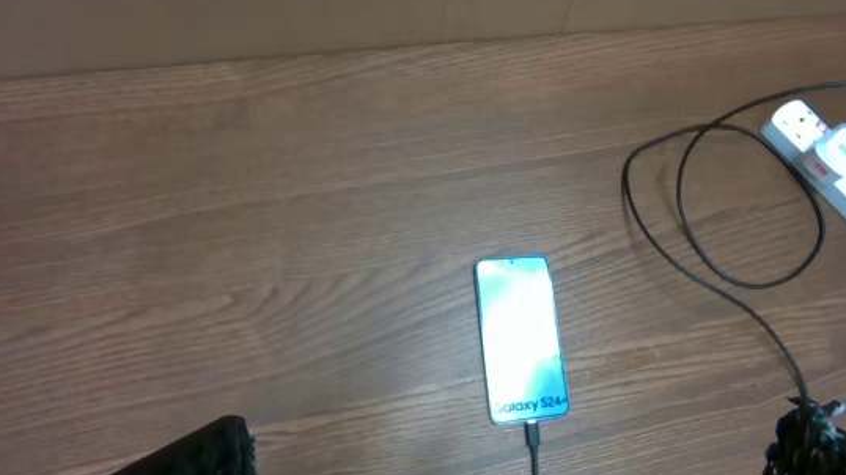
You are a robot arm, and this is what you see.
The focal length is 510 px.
1. Which one, the white plug at (818, 147) or the phone at (521, 343), is not the leftmost of the two?
the white plug
2. Seen from the camera, is the motion right or left when the hand shifts sideways from where the white plug at (818, 147) is to where the phone at (521, 343) is?
left
3. Trimming the picture strip by strip from its top, does the phone at (521, 343) survive longer than the white plug at (818, 147)?
yes
